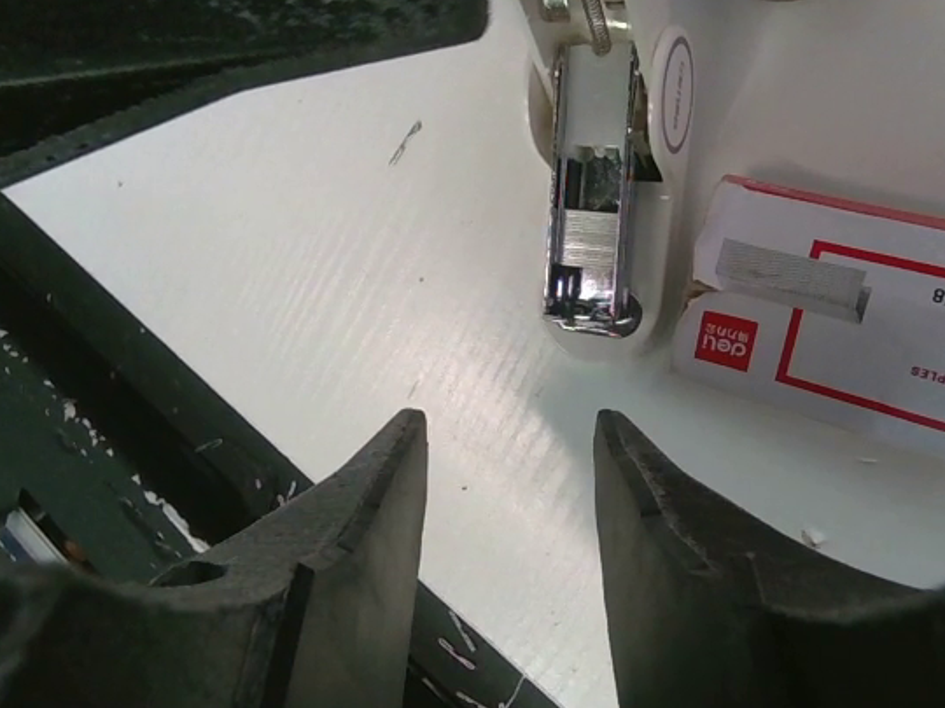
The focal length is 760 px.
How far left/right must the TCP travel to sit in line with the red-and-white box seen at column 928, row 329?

Right: 67 mm.

